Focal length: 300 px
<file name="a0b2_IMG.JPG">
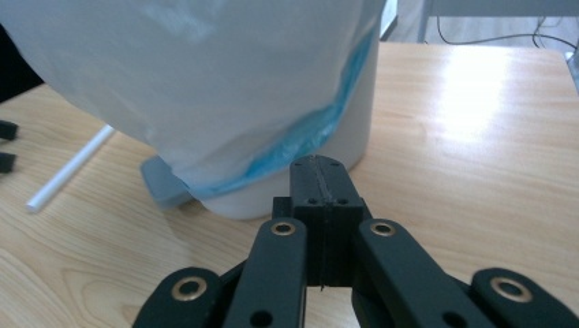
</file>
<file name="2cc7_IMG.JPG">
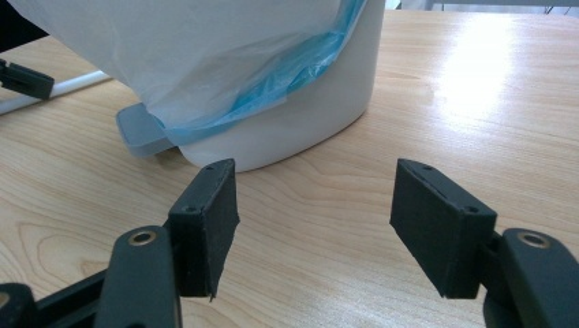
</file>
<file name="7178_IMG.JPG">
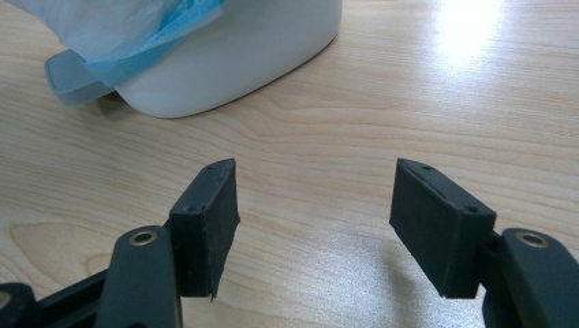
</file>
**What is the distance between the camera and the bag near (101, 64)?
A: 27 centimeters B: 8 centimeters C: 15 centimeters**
C

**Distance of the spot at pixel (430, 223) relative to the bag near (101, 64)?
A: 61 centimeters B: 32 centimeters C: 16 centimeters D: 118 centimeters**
C

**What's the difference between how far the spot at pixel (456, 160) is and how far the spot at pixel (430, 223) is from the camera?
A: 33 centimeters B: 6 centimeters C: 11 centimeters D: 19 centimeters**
B

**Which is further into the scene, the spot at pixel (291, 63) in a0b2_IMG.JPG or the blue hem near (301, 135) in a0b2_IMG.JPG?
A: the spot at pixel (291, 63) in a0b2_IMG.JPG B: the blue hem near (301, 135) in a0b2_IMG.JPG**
B

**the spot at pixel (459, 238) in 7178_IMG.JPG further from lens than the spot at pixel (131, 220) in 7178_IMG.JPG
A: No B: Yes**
A

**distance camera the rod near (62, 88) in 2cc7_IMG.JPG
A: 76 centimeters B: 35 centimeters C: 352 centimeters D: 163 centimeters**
B

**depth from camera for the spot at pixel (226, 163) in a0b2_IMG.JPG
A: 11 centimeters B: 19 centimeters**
B

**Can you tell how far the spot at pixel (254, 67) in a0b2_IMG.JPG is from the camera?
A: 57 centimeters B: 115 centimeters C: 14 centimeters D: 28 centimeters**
C

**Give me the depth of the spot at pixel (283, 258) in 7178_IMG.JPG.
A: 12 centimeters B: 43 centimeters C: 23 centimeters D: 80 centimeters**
A

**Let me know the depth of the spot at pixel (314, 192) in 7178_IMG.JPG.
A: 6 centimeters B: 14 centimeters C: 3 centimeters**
B

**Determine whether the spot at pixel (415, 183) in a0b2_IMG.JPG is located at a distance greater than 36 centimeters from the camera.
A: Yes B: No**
B

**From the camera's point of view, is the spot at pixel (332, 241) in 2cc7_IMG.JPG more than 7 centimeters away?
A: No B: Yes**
B

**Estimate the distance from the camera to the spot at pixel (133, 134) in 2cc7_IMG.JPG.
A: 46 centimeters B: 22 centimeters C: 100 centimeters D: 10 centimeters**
B

